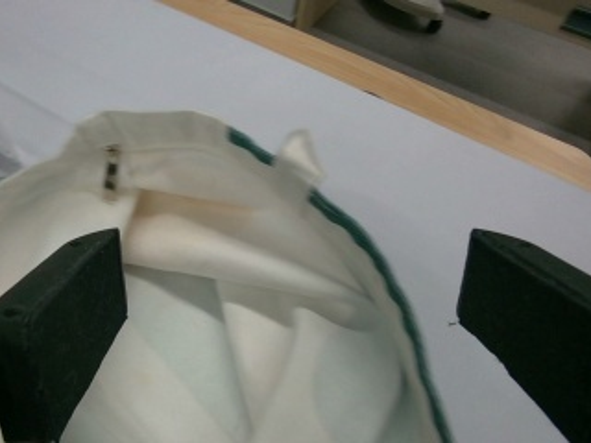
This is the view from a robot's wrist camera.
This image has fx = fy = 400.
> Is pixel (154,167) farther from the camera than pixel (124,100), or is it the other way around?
pixel (124,100)
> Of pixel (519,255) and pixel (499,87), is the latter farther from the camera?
yep
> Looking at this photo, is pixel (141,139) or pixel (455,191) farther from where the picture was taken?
pixel (455,191)
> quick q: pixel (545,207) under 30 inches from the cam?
yep
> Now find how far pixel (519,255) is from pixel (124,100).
14.6 inches
